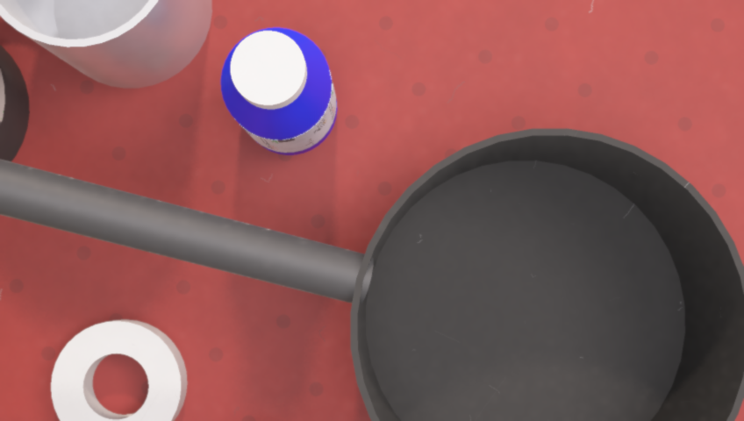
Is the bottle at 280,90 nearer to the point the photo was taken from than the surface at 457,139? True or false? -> true
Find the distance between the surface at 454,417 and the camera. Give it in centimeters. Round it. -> about 58 cm
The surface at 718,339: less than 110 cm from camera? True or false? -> true
